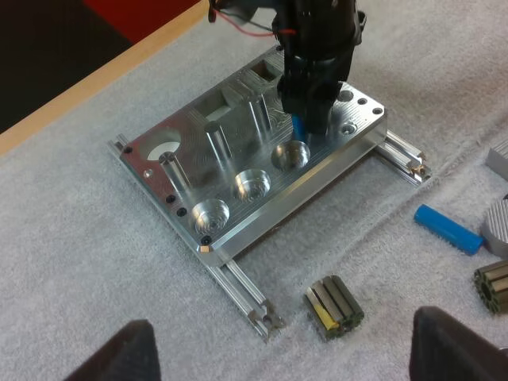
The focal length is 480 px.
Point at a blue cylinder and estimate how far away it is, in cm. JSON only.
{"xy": [463, 238], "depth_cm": 43.8}
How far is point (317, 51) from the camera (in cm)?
38.1
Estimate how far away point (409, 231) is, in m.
0.466
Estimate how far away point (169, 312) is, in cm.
46.5
